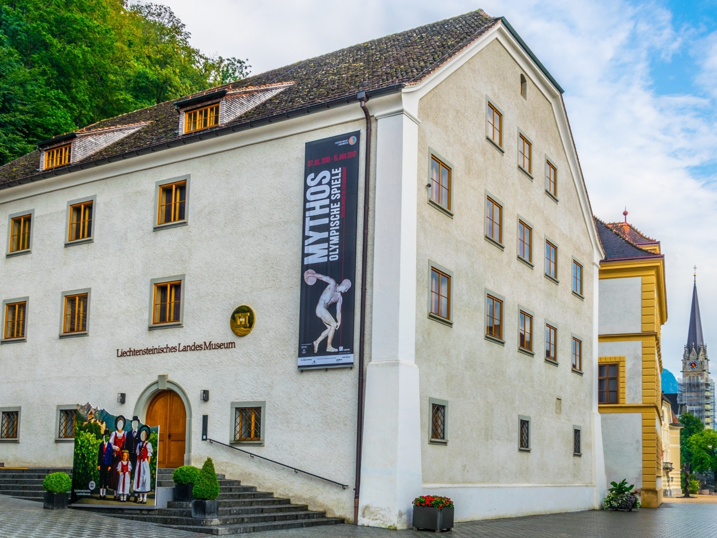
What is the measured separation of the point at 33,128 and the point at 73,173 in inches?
446

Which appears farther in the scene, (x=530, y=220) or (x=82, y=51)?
(x=82, y=51)

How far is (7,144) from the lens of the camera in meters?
34.8

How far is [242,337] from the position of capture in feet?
71.4

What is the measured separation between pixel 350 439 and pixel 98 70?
28406 millimetres

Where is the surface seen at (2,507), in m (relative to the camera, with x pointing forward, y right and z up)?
(18.64, -7.67, -5.13)

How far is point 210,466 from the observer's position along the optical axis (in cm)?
1668

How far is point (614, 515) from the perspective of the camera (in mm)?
28499

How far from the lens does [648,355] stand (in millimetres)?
37203

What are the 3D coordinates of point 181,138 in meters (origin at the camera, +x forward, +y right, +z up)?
(23.83, -4.92, 3.61)

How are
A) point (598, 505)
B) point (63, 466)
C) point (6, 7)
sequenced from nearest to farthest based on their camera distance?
point (63, 466) → point (598, 505) → point (6, 7)

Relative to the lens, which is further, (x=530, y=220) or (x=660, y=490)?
(x=660, y=490)

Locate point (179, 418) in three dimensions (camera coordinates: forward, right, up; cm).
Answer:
(2279, -472, -394)

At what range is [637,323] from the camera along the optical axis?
37963mm

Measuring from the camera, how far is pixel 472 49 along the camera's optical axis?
2426 centimetres

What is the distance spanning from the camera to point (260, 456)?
20720 millimetres

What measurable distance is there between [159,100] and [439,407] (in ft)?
93.2

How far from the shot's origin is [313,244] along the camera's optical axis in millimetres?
20917

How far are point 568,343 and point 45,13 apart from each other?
2735cm

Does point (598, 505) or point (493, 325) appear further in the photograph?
point (598, 505)

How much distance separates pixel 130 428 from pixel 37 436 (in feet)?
29.4

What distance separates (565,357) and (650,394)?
8.45m

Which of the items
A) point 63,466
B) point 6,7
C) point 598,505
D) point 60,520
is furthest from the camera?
point 6,7
